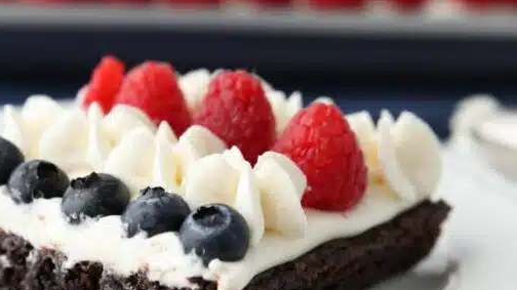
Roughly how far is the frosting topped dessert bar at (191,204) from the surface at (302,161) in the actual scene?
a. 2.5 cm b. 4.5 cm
a.
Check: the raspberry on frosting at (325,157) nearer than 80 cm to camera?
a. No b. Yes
b.
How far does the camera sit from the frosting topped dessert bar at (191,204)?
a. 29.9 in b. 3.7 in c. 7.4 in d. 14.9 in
d.
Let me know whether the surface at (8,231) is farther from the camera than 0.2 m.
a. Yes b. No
a.
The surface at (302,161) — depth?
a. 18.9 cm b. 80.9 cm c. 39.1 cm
c.
